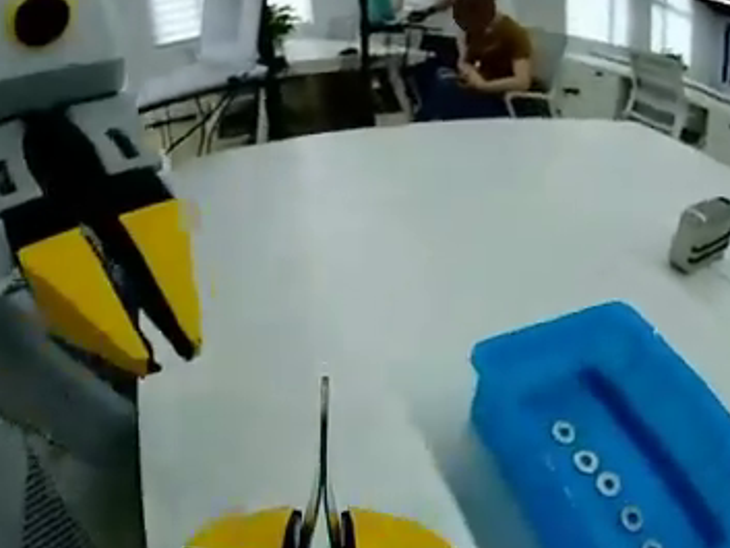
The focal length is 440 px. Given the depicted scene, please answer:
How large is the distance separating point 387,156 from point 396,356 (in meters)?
0.400

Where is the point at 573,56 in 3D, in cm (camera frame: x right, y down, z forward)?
(173.3, -176.1, 295.5)

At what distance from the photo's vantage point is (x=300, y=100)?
258.9cm

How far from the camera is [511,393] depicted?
19.5cm

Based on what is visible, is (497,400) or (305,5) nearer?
(497,400)

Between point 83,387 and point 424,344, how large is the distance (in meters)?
0.221

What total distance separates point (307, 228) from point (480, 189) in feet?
0.743

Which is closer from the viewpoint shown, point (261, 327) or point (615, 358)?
point (615, 358)

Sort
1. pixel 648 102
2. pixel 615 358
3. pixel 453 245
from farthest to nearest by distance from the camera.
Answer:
1. pixel 648 102
2. pixel 453 245
3. pixel 615 358

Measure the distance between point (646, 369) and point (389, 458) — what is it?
161 mm

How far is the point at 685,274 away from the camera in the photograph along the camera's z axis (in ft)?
1.219

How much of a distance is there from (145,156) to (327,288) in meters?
0.224

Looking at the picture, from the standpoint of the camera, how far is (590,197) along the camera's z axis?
1.684ft

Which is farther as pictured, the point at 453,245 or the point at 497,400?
the point at 453,245

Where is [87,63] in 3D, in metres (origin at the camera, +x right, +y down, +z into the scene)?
(-0.105, -0.085, 0.131)

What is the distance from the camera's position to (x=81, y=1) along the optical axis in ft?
0.378

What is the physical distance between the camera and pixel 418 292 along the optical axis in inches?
13.57

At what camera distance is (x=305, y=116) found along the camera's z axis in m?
2.619

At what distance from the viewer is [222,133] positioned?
2065 millimetres

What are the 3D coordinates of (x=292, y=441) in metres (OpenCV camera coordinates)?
(-0.039, 0.093, 0.229)

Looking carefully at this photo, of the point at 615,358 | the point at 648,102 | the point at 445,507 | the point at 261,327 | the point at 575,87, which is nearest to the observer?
the point at 445,507

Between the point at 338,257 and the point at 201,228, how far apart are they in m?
0.160

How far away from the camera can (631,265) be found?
38.1 centimetres
